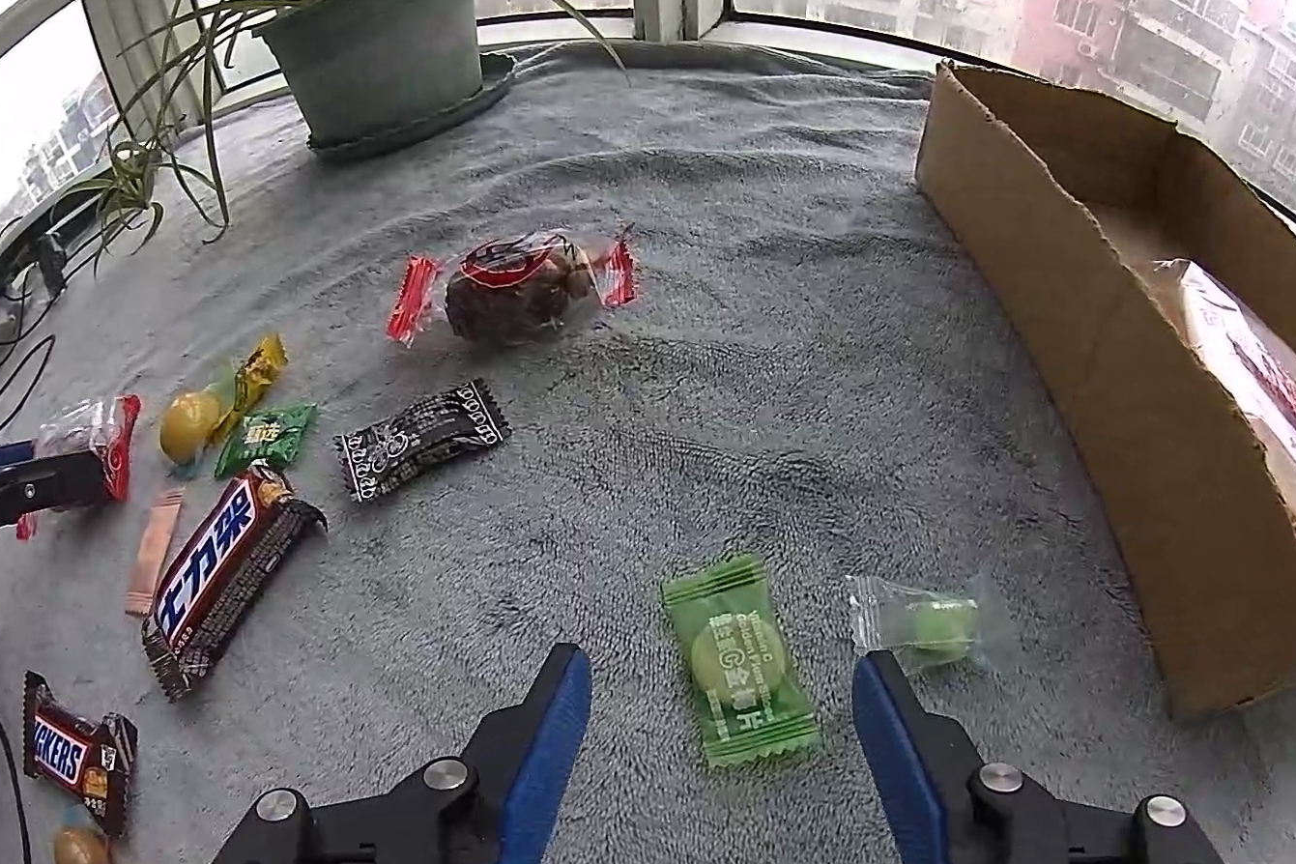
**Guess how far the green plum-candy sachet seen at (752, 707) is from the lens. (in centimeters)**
Approximately 12.3cm.

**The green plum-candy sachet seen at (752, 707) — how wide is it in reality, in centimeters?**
About 2.2cm across.

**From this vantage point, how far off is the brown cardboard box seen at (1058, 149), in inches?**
Estimated at 8.4in.

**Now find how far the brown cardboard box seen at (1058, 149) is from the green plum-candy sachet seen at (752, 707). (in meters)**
I get 0.283m.

